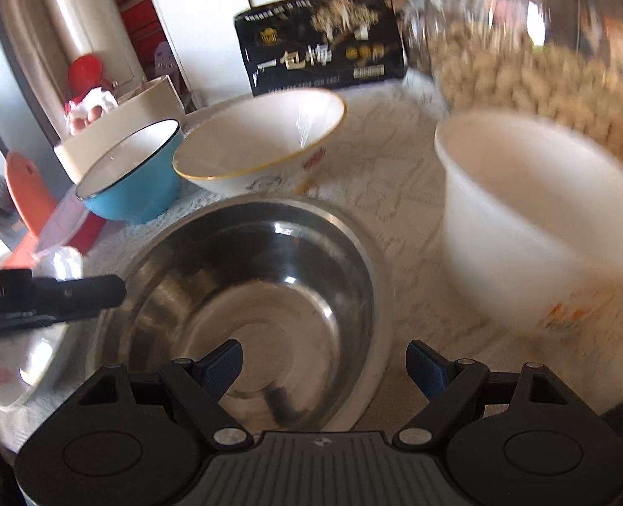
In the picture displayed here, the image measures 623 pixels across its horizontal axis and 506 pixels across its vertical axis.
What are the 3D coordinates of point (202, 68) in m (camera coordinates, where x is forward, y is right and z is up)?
(1.394, -0.583, 0.985)

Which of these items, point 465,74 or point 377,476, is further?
point 465,74

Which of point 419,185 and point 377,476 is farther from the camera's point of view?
point 419,185

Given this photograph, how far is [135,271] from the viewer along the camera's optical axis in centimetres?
15.8

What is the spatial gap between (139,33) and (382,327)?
2063 mm

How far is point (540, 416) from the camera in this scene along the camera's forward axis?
5.0 centimetres

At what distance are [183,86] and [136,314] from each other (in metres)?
1.894

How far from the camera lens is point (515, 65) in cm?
16.4

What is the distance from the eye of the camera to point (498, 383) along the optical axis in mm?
74

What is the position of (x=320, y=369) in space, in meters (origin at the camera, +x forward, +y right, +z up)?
(0.143, 0.004, -0.055)

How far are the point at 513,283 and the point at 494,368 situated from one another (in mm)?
55

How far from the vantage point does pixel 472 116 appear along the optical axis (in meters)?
0.163

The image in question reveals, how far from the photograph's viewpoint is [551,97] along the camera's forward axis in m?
0.153

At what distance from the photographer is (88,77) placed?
1.040 meters

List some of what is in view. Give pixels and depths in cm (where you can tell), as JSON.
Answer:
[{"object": "yellow-rimmed white bowl", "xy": [261, 142], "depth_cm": 30.9}, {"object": "black snack box", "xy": [324, 45], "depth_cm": 39.8}, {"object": "peanut jar", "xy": [543, 58], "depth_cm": 15.5}, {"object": "white plastic bowl", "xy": [539, 222]}, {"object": "blue bowl", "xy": [134, 176], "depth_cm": 25.3}, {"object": "steel bowl", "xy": [252, 298], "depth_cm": 17.3}]

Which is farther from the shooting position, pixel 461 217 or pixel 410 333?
pixel 410 333

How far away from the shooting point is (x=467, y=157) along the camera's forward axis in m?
0.162

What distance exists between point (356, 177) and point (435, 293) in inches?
5.40
